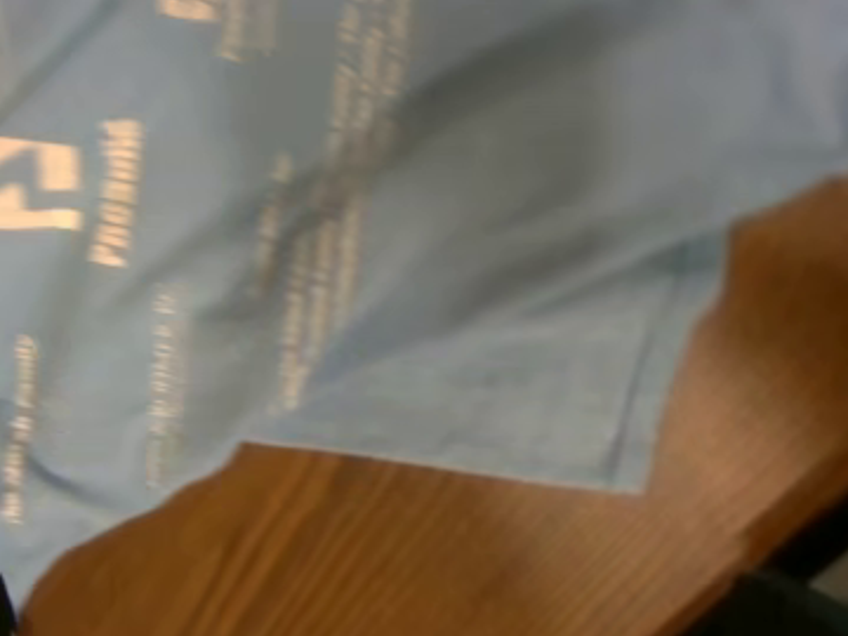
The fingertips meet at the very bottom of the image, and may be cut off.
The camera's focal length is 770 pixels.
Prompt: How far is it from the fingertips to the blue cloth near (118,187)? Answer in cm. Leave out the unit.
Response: 23.1

